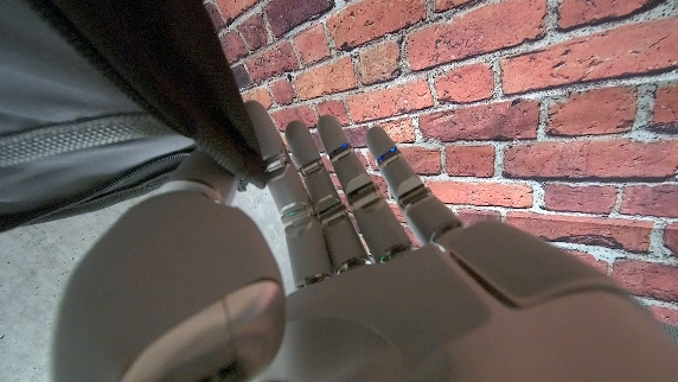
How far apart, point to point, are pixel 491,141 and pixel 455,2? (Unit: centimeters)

Around 21.7 centimeters, point to point.

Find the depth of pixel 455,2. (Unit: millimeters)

About 401 millimeters from the camera.

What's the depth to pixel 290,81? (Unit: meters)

It's roughly 0.663 meters from the lens.

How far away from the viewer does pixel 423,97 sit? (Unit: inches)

20.0 inches from the camera.

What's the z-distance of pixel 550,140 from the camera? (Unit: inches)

17.4 inches, roughly.

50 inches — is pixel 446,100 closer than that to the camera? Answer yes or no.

yes

